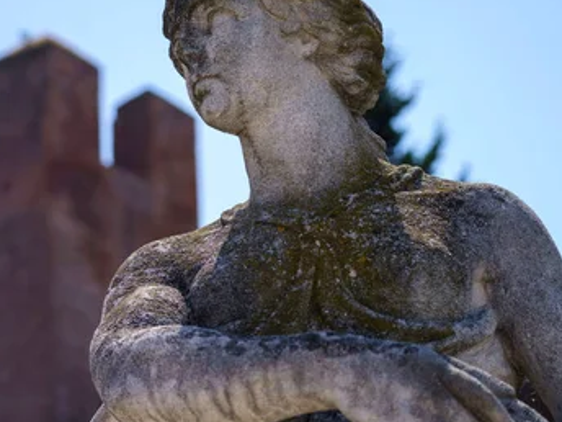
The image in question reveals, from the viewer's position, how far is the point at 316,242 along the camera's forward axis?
13.6 feet

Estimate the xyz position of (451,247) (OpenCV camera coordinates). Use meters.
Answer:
(0.33, 0.07, 4.05)

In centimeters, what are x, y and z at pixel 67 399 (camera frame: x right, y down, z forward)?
(-366, 324, 3572)

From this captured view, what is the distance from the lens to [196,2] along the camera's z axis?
427 cm

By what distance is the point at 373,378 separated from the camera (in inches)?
141

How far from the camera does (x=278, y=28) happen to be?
13.9 feet

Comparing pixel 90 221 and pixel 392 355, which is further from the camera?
pixel 90 221

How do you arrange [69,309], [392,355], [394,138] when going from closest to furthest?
1. [392,355]
2. [394,138]
3. [69,309]

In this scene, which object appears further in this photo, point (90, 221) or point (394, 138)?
point (90, 221)

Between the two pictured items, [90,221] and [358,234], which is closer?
[358,234]

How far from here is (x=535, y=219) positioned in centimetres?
417

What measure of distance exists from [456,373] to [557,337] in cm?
54

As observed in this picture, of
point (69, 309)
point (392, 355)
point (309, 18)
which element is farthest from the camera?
point (69, 309)

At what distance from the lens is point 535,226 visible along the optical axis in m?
4.16

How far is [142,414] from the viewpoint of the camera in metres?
3.76

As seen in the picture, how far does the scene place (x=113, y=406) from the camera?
3802 mm

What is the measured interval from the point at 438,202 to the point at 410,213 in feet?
0.22

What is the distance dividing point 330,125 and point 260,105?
0.15 m

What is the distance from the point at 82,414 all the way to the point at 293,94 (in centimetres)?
3227

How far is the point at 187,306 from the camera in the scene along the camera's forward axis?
162 inches

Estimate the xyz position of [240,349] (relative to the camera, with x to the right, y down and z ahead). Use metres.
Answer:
(-0.07, 0.24, 3.70)

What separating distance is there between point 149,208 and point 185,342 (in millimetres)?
34415

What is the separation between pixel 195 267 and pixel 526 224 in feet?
2.22
